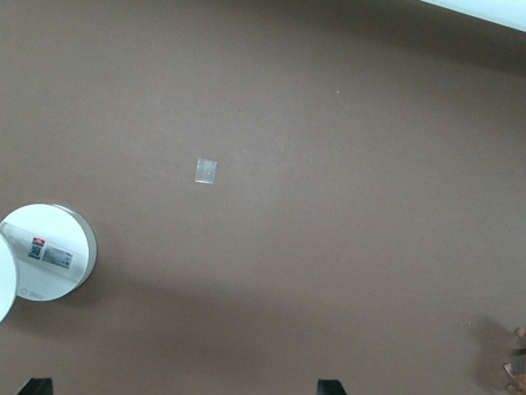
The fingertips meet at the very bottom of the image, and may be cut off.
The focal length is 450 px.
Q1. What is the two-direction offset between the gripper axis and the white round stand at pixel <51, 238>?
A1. left: 7.3in, up: 0.3in

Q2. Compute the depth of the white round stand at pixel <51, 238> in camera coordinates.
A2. 21.0in

